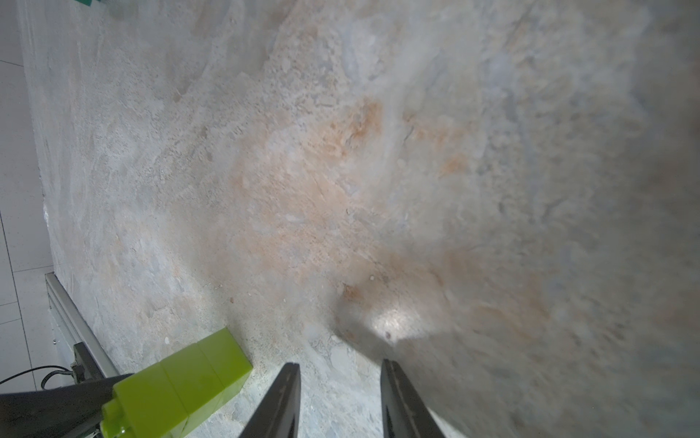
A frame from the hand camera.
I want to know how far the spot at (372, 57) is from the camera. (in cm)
8.6 centimetres
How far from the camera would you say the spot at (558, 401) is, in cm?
7.1 centimetres
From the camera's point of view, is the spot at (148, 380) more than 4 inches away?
Yes
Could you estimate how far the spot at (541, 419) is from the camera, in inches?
2.9 inches
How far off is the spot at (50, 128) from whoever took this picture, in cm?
32.8 centimetres
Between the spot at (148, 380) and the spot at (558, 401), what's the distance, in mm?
169 millimetres
